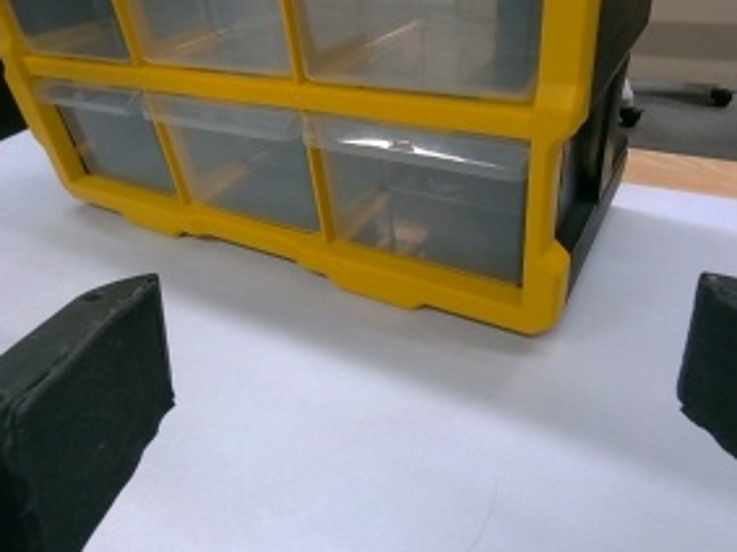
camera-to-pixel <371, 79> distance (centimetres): 25
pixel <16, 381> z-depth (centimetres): 6
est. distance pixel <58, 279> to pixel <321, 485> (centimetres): 25
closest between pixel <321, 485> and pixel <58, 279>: pixel <321, 485>
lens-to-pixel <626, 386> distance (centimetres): 26
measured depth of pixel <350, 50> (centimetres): 25
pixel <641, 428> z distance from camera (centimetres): 24
